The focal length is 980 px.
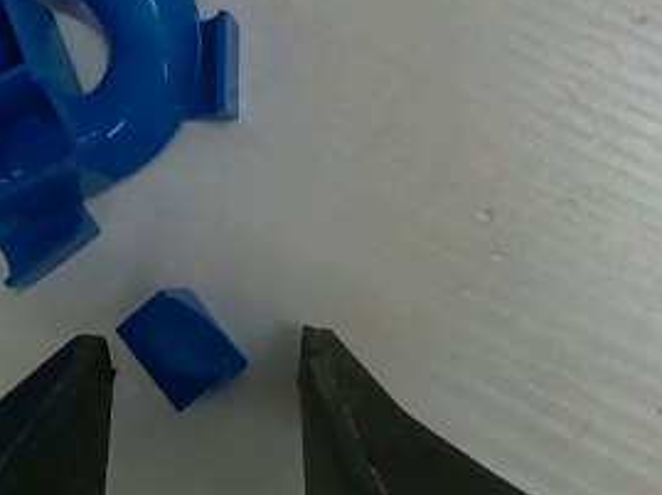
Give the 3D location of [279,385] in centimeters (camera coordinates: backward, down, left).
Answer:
(-15.4, 2.2, 0.8)

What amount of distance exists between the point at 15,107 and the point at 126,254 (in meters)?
0.030

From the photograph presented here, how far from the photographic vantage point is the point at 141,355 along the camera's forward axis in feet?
0.469

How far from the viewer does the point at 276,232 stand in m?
0.155

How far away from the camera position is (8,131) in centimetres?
14.6

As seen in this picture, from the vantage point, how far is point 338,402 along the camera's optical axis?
11.1cm

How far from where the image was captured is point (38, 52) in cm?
14.1

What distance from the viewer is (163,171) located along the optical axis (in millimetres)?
157

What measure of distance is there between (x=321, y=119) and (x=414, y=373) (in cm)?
4.2

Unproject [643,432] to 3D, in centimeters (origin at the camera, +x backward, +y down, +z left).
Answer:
(-14.7, 2.7, -4.5)

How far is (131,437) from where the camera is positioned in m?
0.157

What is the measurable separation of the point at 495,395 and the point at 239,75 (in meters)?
0.064

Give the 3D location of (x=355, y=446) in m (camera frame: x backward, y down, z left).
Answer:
(-0.097, 0.020, -0.002)

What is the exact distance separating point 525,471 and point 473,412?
0.011 metres

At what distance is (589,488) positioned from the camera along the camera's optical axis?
0.485 ft

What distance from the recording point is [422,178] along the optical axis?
0.152 metres

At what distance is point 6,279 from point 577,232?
0.092m
